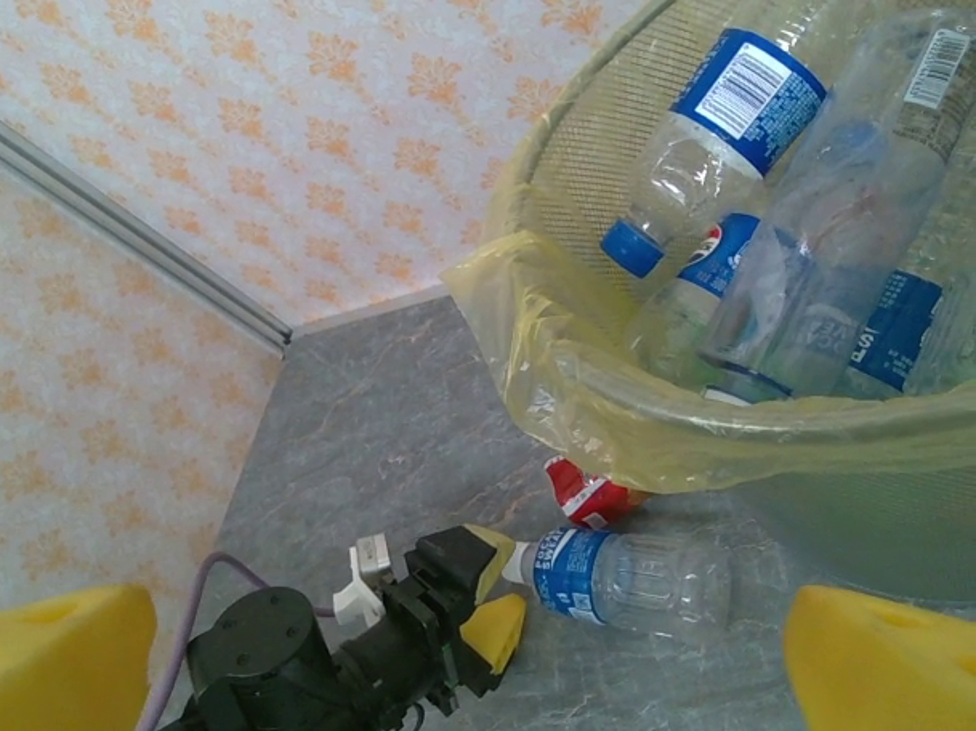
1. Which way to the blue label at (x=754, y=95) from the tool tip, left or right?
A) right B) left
A
